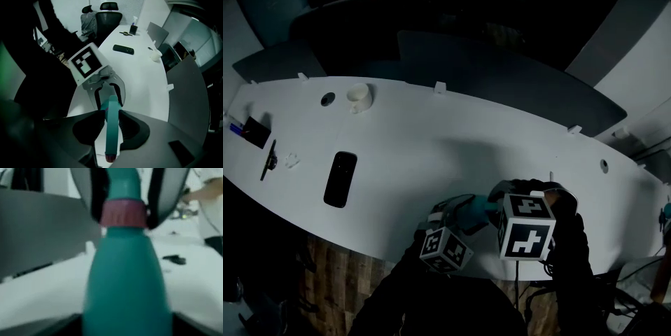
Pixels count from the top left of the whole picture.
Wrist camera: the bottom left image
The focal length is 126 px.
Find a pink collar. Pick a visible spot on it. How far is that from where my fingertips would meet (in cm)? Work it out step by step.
Where the fingertips would meet: at (135, 309), depth ≈ 11.0 cm
Pink collar: at (124, 214), depth ≈ 6.8 cm
Ahead = object depth - fingertip depth = 6.8 - 11.0 = -4.2 cm
Right of the fingertips ≈ -0.9 cm
Down from the fingertips ≈ -7.4 cm
Straight-line distance = sqrt(ahead^2 + right^2 + down^2) = sqrt((-4.2)^2 + (-0.9)^2 + (-7.4)^2) = 8.6 cm
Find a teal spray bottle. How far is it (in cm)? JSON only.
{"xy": [125, 297], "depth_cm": 6.4}
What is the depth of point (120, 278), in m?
0.064
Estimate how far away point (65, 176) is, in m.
0.640
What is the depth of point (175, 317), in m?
0.083
